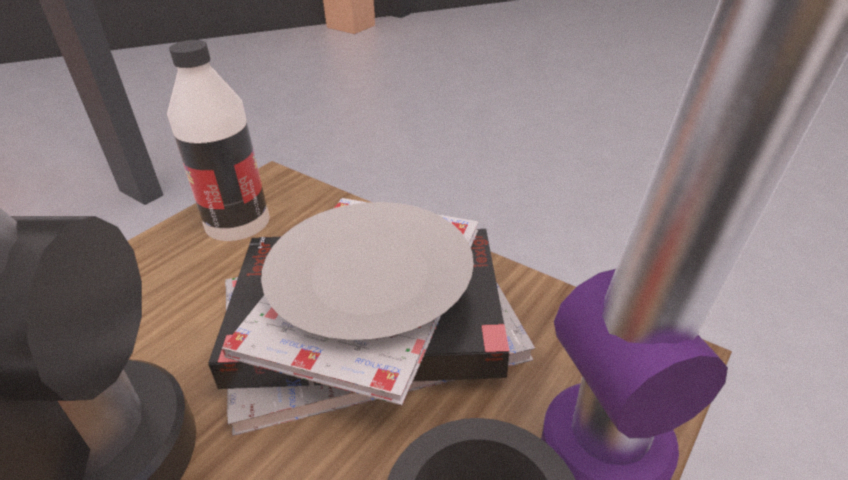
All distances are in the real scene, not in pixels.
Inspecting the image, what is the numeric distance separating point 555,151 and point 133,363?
5.831ft

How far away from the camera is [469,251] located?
42.7cm

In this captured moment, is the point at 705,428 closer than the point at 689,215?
No

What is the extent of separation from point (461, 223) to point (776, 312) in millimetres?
1206

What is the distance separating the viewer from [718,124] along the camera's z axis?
208 mm

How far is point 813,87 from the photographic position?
0.634 ft

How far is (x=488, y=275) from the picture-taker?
444mm

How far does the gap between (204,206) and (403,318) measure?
26.2 cm

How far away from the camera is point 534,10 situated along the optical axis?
10.792ft

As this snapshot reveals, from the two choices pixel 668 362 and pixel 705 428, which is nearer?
pixel 668 362

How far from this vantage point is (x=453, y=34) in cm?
300.0

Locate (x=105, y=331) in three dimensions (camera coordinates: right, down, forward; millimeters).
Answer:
(-164, 47, 294)

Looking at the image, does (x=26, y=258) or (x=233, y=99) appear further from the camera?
(x=233, y=99)

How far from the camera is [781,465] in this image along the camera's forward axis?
1.054m

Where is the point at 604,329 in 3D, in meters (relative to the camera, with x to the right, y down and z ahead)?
(0.089, 0.044, 0.281)

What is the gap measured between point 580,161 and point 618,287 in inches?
68.82

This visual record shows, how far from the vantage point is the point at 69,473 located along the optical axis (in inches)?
11.91
